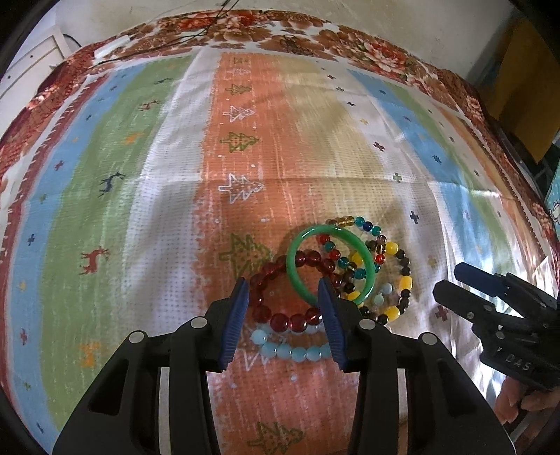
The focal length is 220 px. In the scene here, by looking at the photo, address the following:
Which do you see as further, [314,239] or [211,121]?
[211,121]

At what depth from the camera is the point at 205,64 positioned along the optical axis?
0.317 m

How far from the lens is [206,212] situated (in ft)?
0.581

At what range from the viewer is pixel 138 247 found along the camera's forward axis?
0.148 m

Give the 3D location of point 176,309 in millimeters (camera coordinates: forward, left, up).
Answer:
(135, 78, -57)

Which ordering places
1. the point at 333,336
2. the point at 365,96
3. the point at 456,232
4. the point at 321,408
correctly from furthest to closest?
the point at 365,96
the point at 456,232
the point at 321,408
the point at 333,336

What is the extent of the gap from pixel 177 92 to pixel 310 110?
0.702 ft

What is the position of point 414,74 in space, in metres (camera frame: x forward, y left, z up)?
(0.544, -0.505, 0.604)

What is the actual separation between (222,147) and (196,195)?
2.69 inches

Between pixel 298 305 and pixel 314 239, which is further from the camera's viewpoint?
pixel 314 239

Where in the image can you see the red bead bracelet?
[290, 298]

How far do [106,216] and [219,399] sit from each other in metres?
0.185

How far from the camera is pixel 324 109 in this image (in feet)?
0.947

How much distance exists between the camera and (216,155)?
0.211m

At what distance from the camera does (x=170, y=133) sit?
0.705ft

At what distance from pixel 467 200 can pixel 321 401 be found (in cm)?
37.0

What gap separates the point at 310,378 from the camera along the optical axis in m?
0.131

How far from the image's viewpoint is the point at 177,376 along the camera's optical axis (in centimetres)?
4.7
